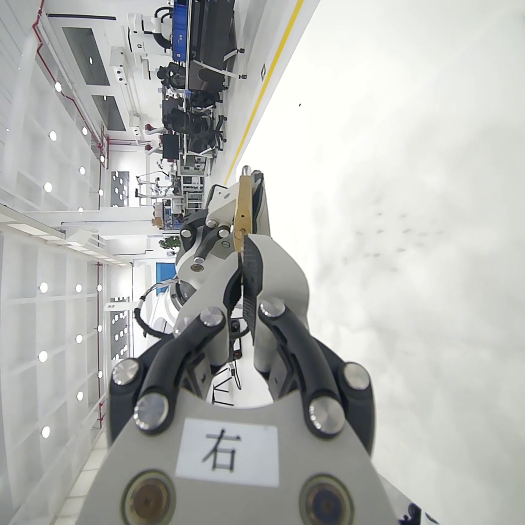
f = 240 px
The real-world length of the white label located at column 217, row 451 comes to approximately 0.028m.
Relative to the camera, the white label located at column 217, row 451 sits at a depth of 0.065m.
